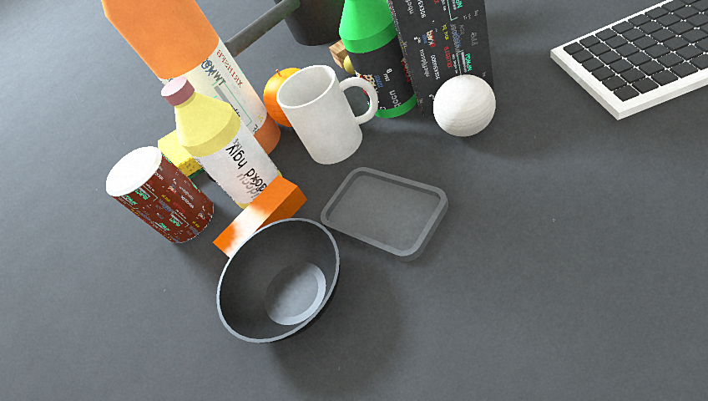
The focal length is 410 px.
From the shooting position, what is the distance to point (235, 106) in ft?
1.695

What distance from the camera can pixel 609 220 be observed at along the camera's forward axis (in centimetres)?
35.7

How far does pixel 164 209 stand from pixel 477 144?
369 millimetres

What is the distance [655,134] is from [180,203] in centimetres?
51.0

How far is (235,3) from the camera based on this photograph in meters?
0.976

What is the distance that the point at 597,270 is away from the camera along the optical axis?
1.104 ft

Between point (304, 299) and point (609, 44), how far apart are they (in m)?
0.436

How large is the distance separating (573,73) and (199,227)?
0.481 metres

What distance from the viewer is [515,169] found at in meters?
0.423

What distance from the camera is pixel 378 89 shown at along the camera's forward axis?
504mm

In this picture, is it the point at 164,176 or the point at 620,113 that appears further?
the point at 164,176

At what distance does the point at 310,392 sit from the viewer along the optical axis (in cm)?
35.8

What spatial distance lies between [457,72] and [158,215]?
38.7 centimetres

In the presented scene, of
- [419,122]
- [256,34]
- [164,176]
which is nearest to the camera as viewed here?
[164,176]

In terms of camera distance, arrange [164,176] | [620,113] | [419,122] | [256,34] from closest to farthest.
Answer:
1. [620,113]
2. [164,176]
3. [419,122]
4. [256,34]

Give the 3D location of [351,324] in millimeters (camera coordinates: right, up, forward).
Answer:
(-2, -116, 383)

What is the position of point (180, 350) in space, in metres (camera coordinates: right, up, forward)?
(-0.182, -0.158, 0.432)

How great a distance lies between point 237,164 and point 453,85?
9.96 inches

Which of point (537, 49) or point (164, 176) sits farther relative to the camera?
point (537, 49)

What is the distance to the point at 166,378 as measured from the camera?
0.417 m

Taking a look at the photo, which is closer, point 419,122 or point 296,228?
point 296,228

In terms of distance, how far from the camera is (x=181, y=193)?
19.34 inches

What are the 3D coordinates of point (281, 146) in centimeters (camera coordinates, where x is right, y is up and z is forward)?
(-10.2, 7.6, 58.2)
